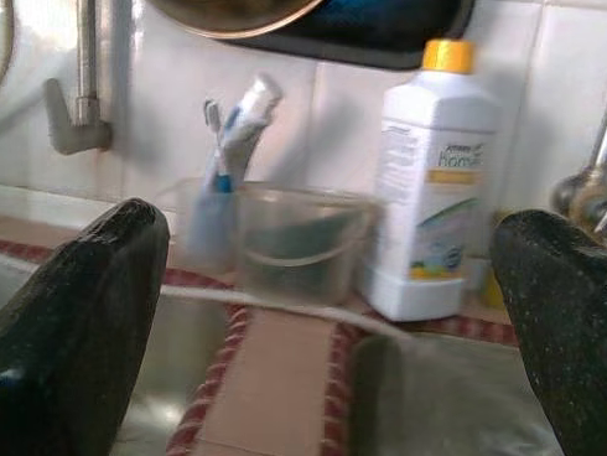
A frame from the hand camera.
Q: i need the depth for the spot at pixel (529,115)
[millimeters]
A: 463 millimeters
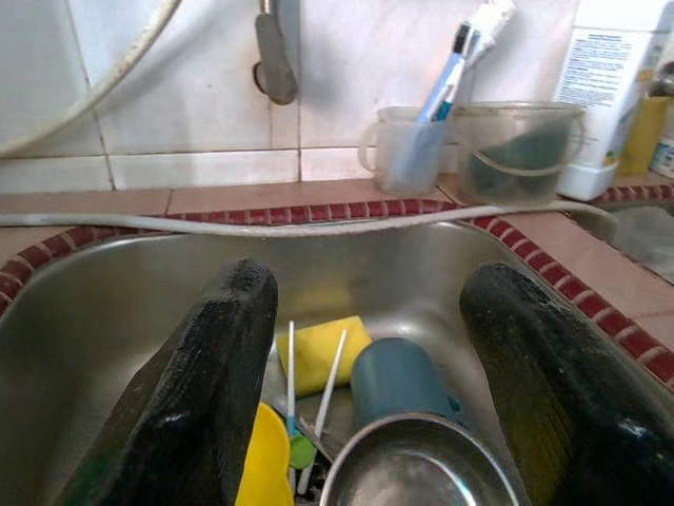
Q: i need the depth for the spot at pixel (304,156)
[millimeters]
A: 460 millimeters
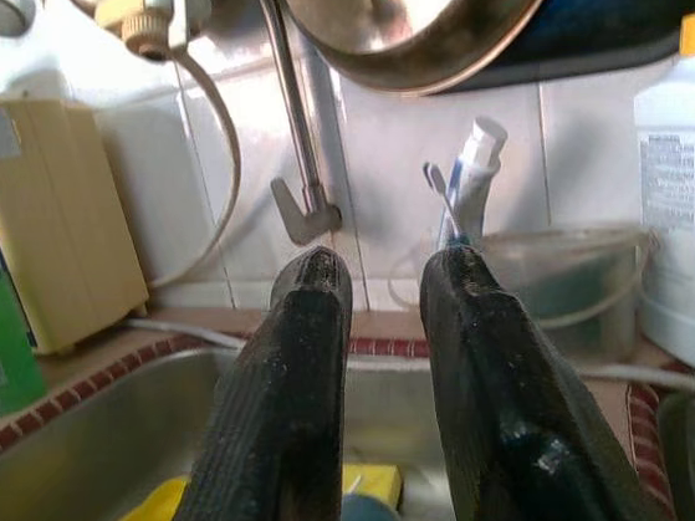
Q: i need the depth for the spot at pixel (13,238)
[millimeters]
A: 502 millimeters
